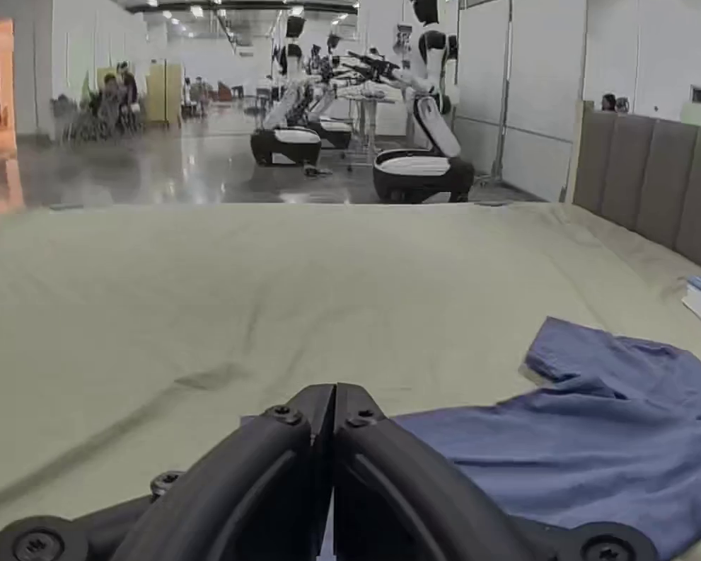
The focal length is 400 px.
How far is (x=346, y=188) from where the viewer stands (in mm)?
3281

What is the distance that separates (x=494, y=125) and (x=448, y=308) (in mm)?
3535

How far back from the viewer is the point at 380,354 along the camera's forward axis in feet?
1.730

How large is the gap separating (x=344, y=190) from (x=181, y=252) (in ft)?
8.590

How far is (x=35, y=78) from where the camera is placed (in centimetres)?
493.2

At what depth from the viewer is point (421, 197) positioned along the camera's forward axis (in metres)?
2.756

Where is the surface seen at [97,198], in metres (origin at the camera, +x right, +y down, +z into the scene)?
(-2.241, -0.654, 3.037)

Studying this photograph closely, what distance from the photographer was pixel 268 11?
22.929ft

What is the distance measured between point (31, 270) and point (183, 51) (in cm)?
802.1

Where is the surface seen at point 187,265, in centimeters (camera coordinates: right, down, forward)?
(-30.9, -2.3, 72.3)

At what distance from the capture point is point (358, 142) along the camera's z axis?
515.5cm

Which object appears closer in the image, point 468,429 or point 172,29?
point 468,429

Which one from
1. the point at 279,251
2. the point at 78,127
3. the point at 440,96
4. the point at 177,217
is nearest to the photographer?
the point at 279,251

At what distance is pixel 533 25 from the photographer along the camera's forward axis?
2667 millimetres

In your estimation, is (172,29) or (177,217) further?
(172,29)

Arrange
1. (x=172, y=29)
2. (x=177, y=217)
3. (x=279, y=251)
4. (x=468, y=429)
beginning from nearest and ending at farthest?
(x=468, y=429), (x=279, y=251), (x=177, y=217), (x=172, y=29)

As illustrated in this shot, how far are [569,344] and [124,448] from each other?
577mm

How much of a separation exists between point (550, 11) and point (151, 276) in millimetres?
3349

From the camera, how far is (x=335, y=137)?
4.999 m

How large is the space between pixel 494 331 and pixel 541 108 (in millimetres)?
3003

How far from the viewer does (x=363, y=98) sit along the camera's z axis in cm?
389.3

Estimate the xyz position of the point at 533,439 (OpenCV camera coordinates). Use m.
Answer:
(0.192, 0.173, 0.382)

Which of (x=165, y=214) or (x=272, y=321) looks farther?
(x=165, y=214)
